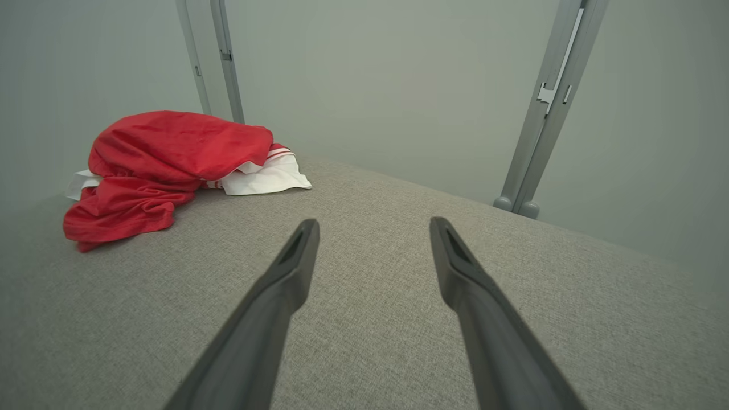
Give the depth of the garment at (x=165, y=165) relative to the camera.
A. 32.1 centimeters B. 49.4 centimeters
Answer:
A
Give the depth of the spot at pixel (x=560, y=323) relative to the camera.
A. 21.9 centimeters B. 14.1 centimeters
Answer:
A
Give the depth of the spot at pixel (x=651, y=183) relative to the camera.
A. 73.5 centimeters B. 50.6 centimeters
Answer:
B
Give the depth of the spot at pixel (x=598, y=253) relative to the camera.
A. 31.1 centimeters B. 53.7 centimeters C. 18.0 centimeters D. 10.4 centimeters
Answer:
A
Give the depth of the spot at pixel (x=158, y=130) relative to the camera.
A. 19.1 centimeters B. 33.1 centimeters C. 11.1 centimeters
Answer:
B
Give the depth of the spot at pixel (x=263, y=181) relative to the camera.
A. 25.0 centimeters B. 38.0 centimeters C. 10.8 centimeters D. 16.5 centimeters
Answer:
B
